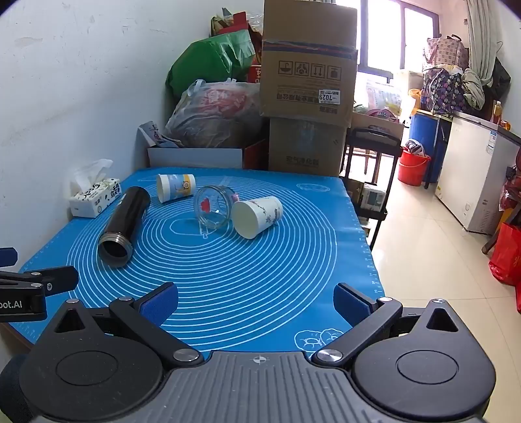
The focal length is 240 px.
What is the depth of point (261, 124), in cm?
84.3
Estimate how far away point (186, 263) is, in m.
0.384
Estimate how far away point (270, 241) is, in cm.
43.9
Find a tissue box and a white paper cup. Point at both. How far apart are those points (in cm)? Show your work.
Tissue box: pixel (89, 203), depth ~ 47.2 cm
White paper cup: pixel (252, 216), depth ~ 41.3 cm
Offset across the image ~ 39.2 cm
Depth offset = 47.2 - 41.3 = 5.9 cm
Distance = sqrt(offset across the image**2 + depth offset**2) = sqrt(39.2**2 + 5.9**2) = 39.6 cm
